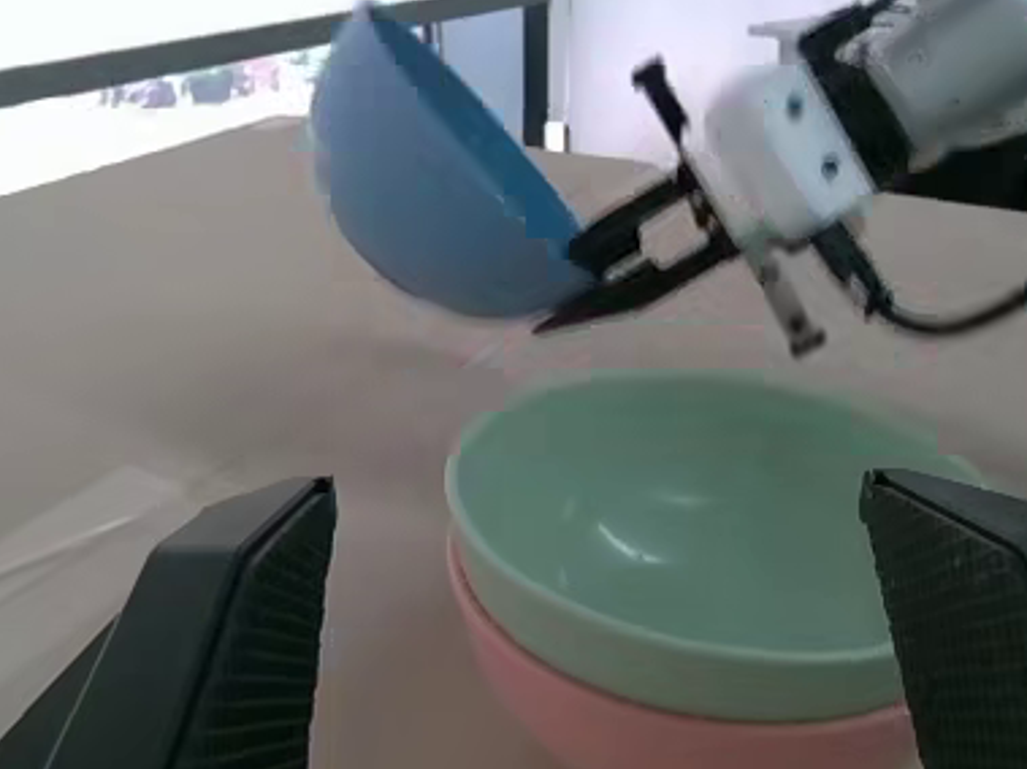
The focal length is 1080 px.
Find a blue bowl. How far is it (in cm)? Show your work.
Location: (440, 201)
Opposite edges: (323, 70), (542, 313)
Apparent size = √((542 - 323)² + (313 - 70)²) = 327 px
Actual size ≈ 11.3 cm
Depth = focal length · actual size / apparent size = 1080 · 11.3 / 327 = 37.3 cm
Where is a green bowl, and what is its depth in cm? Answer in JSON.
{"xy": [657, 521], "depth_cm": 33.4}
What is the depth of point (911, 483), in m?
0.098
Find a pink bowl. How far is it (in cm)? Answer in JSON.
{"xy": [681, 764], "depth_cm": 22.8}
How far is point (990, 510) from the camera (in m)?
0.084
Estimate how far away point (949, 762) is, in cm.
8.6
